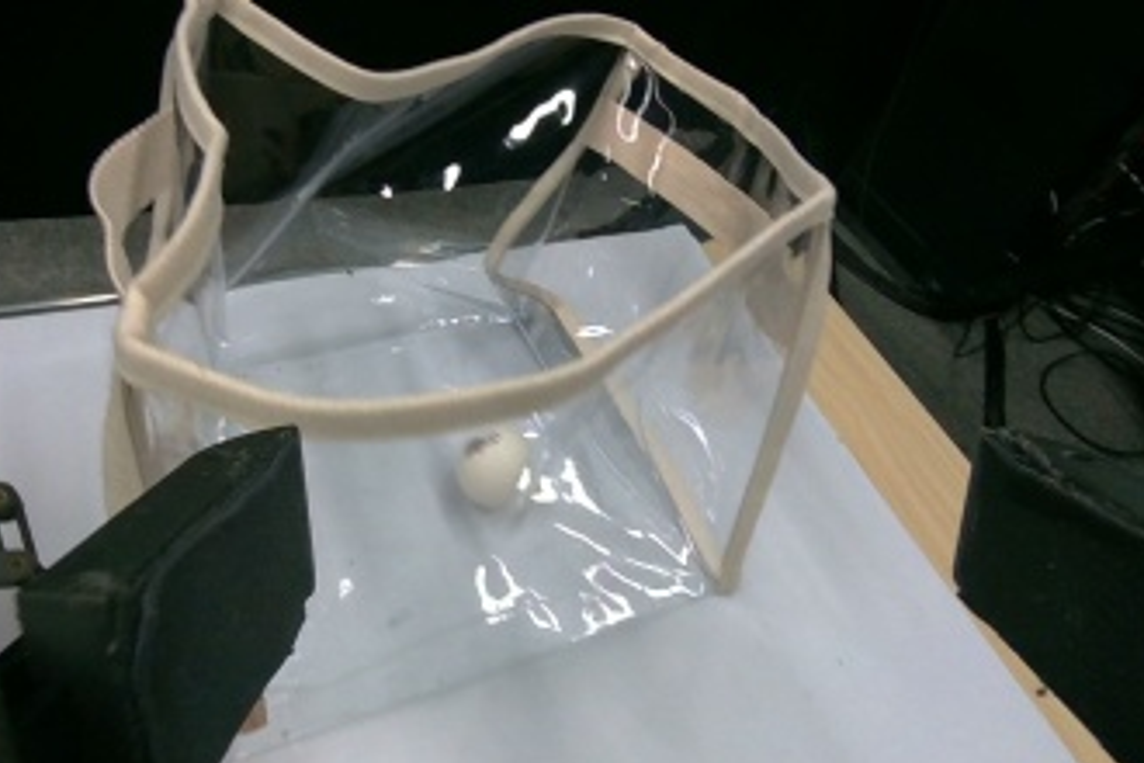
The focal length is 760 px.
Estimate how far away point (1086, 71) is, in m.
1.211
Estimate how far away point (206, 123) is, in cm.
20.6
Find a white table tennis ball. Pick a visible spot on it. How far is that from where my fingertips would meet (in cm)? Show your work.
Where the fingertips would meet: at (630, 459), depth: about 11.2 cm
White table tennis ball: at (494, 459), depth: about 40.0 cm
Ahead = object depth - fingertip depth = 40.0 - 11.2 = 28.8 cm
Right of the fingertips: about -5.0 cm
Down from the fingertips: about 1.7 cm
Straight-line distance = sqrt(ahead^2 + right^2 + down^2) = sqrt(28.8^2 + (-5.0)^2 + 1.7^2) = 29.3 cm
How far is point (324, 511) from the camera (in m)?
0.366
